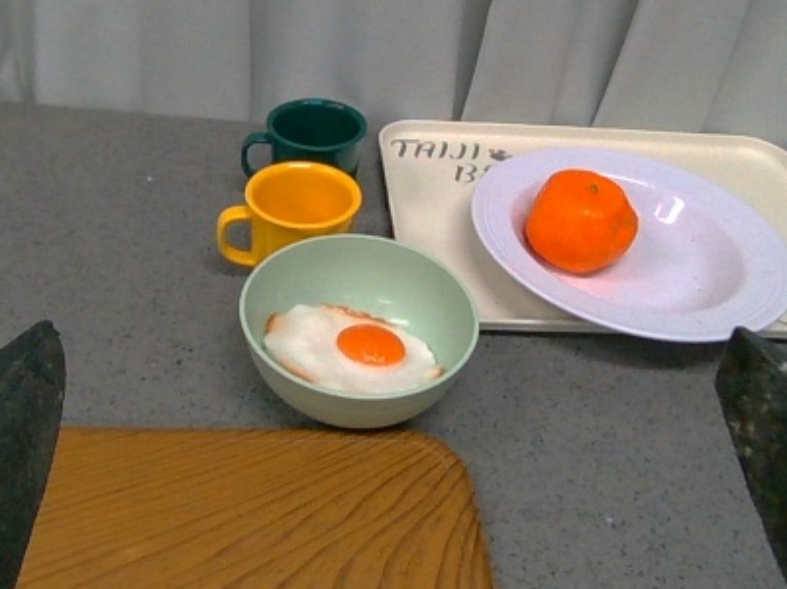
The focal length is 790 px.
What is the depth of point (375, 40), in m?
0.679
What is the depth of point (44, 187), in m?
0.629
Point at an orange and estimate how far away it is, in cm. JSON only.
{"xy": [581, 220], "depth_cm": 53.0}
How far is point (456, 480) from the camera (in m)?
0.398
